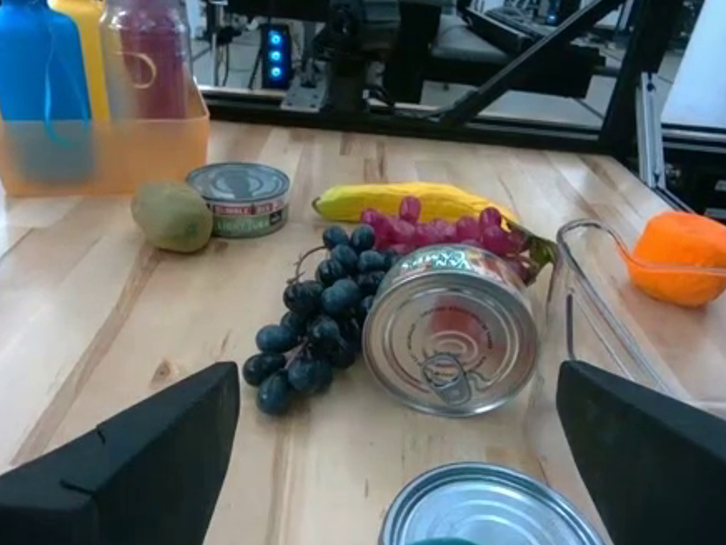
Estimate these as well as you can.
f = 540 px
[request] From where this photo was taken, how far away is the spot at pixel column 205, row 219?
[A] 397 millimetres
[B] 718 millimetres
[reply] A
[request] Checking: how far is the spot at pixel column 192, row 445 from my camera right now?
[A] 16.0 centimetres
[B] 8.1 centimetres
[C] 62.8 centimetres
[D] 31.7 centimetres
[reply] B
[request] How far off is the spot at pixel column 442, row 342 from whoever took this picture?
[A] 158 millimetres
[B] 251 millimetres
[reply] B
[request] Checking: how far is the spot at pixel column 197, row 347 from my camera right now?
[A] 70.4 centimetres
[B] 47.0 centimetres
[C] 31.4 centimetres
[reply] C
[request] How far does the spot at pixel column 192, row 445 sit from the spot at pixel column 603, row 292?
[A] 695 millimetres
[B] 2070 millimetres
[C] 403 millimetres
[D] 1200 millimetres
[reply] C
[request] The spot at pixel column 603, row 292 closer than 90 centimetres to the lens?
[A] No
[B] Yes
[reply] B
